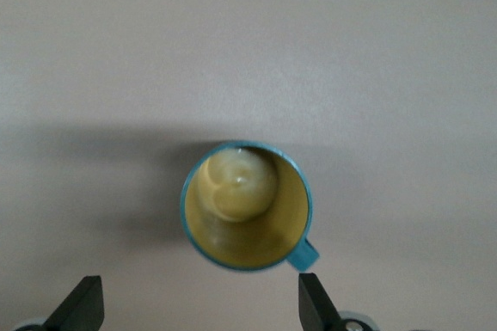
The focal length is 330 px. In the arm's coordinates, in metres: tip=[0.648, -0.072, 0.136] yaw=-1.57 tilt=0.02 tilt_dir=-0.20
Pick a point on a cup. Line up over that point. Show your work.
Cup: pixel (248, 204)
Going straight down, the gripper lands at: (209, 209)
Error right in the picture ≈ 0.035 m
Error up in the picture ≈ 0.003 m
Picture right, in the arm's axes = (cos(yaw), sin(yaw)) = (cos(-1.57), sin(-1.57)) = (0.001, -1.000)
Picture up, in the arm's axes = (-sin(yaw), cos(yaw)) = (1.000, 0.001)
Move = error right × picture right + error up × picture up = 0.035 × (0.001, -1.000) + 0.003 × (1.000, 0.001) = (0.003, -0.035) m
Target = tip + move = (0.648, -0.072) + (0.003, -0.035) = (0.651, -0.107) m
Distance to move = √(0.003² + (-0.035)²) = 0.035 m
Lined up to begin with (within 0.02 m)? 0.035 ≥ 0.02, so no
